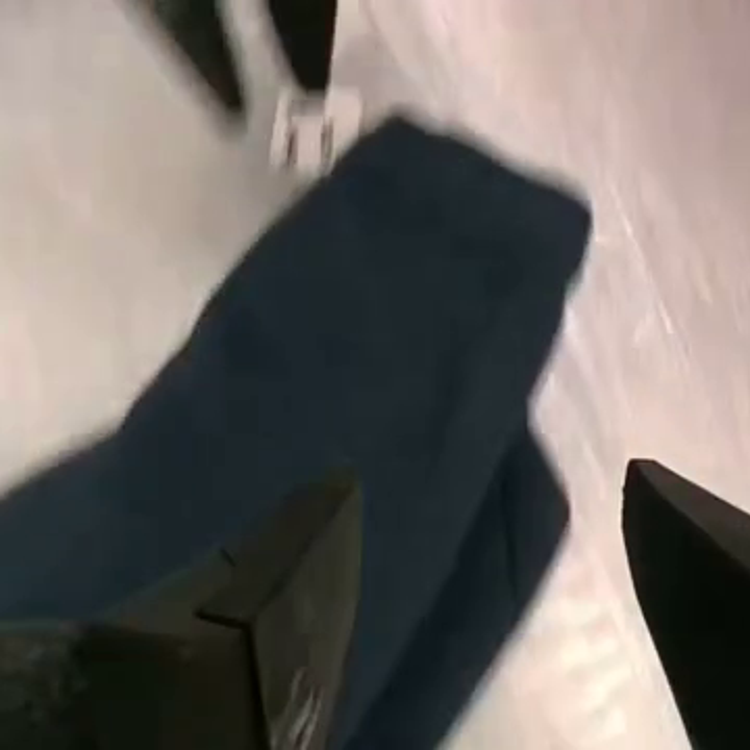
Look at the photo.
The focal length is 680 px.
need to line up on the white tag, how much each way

2.4 inches left and 2.2 inches up, roughly.

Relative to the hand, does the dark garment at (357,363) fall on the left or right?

Easy: left.

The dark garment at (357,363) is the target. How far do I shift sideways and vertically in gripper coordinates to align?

It's 1.6 inches left and 1.4 inches down in the gripper's frame.

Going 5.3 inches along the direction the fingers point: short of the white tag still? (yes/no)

yes

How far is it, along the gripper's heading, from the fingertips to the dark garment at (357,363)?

Close to 6.4 inches.

